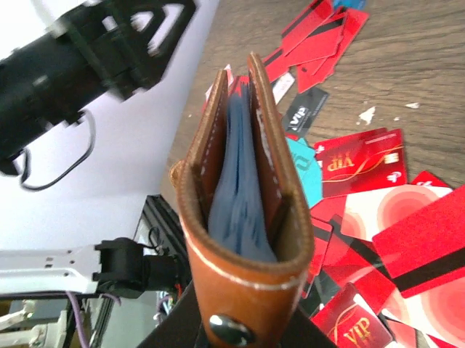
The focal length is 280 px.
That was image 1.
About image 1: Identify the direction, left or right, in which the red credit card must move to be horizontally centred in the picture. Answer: left
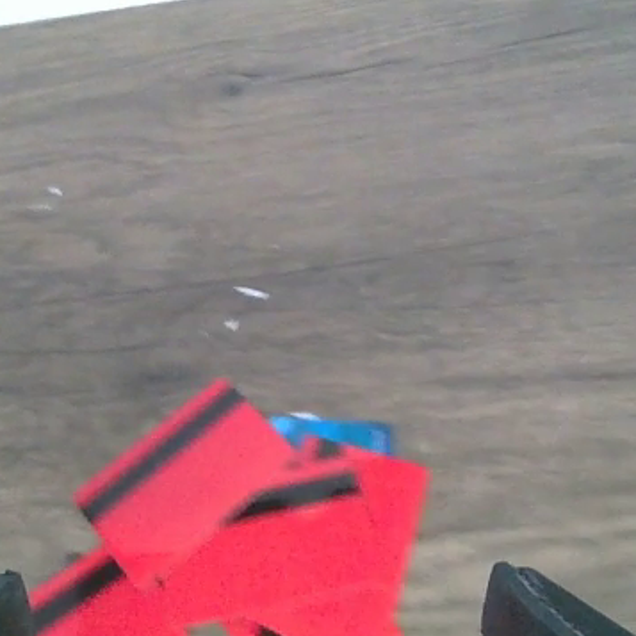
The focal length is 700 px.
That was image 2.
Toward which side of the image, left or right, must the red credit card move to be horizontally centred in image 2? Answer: right
